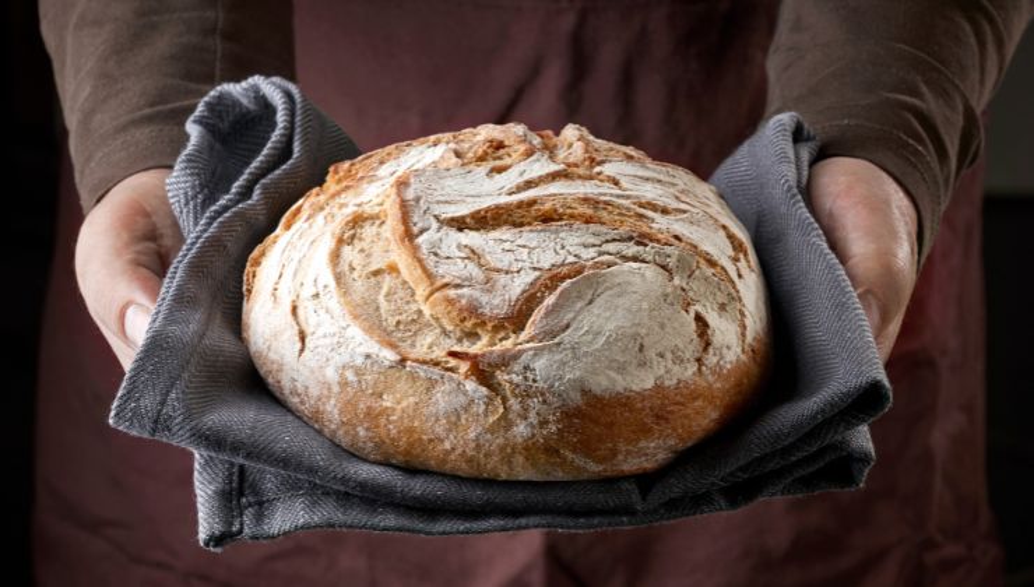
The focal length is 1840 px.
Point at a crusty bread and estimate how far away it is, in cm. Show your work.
Position in the image: (510, 305)
Opposite edges: (246, 296), (766, 313)
Apparent size = √((766 − 246)² + (313 − 296)²) = 520 px
Real size ≈ 23.9 cm
Distance = focal length × real size ÷ apparent size = 1840 × 23.9 ÷ 520 = 84.6 cm
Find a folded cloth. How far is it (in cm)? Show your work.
Position in the image: (357, 491)
Opposite edges: (150, 334), (887, 390)
Apparent size = √((887 − 150)² + (390 − 334)²) = 739 px
Real size ≈ 34.4 cm
Distance = focal length × real size ÷ apparent size = 1840 × 34.4 ÷ 739 = 85.7 cm
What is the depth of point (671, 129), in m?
1.22
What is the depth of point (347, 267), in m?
0.87
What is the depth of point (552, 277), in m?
0.83
